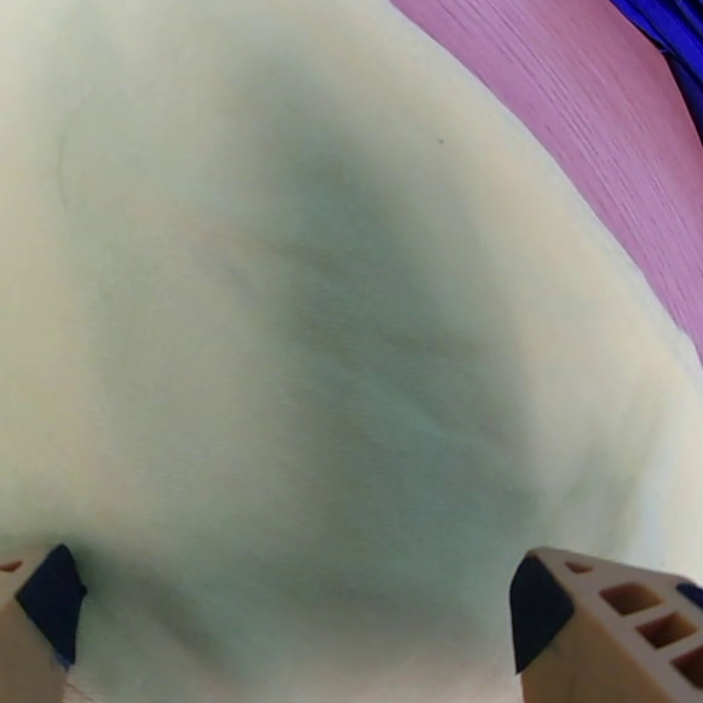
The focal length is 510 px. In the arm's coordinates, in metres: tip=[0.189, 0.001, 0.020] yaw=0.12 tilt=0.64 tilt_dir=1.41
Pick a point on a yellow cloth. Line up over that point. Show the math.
Yellow cloth: pixel (230, 303)
Going straight down, the gripper lands at: (294, 565)
Gap right in the image ≈ -0.014 m
Gap up in the image ≈ 0.058 m
Image right, in the arm's axes = (cos(yaw), sin(yaw)) = (cos(0.12), sin(0.12)) = (0.993, 0.120)
Image up, in the arm's axes = (-sin(yaw), cos(yaw)) = (-0.120, 0.993)
Move = gap right × image right + gap up × image up = -0.014 × (0.993, 0.120) + 0.058 × (-0.120, 0.993) = (-0.021, 0.056) m
New position = tip + move = (0.189, 0.001) + (-0.021, 0.056) = (0.168, 0.057) m
Distance to move = √((-0.021)² + 0.056²) = 0.060 m
Already lined up (within 0.02 m)? 0.060 ≥ 0.02, so no
